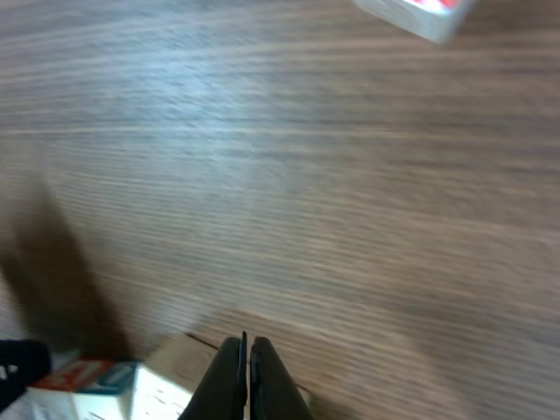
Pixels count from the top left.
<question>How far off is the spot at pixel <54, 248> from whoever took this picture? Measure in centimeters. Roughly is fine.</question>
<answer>Depth: 19 centimeters.</answer>
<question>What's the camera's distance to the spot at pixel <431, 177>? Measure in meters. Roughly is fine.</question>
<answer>Estimated at 0.13 meters.</answer>
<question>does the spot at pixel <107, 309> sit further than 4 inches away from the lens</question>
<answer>yes</answer>
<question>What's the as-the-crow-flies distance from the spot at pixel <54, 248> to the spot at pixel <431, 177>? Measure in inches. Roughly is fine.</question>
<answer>I get 7 inches.</answer>
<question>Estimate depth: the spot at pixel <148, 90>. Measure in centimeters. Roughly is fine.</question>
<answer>Approximately 16 centimeters.</answer>
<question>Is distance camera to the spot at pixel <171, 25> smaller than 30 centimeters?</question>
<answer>yes</answer>
